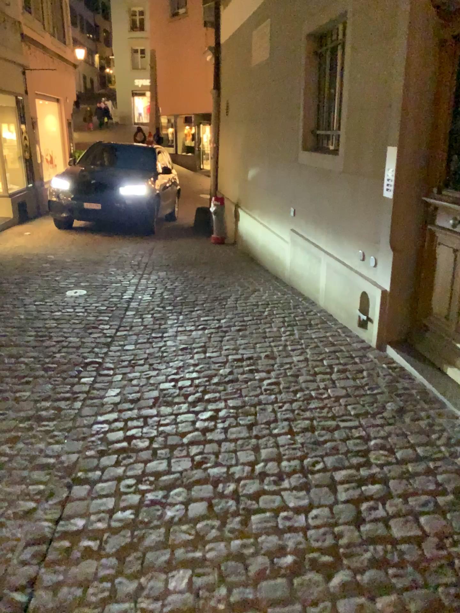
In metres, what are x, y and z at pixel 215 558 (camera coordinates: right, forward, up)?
(-0.05, 1.71, -0.88)

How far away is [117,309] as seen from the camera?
15.1 feet

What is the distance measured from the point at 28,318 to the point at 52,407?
1.70 meters

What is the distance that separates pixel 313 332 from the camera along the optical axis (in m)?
3.79

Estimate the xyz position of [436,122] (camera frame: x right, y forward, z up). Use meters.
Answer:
(1.19, 2.89, 1.02)

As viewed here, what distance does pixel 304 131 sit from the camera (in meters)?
4.87

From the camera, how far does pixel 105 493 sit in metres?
2.11

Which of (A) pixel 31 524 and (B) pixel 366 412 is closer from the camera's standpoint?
(A) pixel 31 524

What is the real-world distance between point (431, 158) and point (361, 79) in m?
0.86

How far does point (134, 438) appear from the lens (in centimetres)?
250

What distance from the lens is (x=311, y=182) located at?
15.2 ft

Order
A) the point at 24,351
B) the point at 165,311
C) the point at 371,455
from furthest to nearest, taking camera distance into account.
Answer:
the point at 165,311, the point at 24,351, the point at 371,455

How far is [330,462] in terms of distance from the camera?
2.19m

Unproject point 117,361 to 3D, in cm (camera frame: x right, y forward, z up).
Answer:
(-76, 346, -42)

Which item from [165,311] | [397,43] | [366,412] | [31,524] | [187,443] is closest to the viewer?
[31,524]

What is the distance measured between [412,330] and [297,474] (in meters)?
1.59

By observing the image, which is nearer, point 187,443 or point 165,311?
point 187,443

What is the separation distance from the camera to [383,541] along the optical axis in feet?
5.69

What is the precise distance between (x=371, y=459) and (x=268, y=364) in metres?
1.18

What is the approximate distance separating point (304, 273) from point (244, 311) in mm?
819

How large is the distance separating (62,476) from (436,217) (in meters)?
2.45

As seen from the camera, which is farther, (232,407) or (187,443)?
(232,407)

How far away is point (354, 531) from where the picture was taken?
178cm
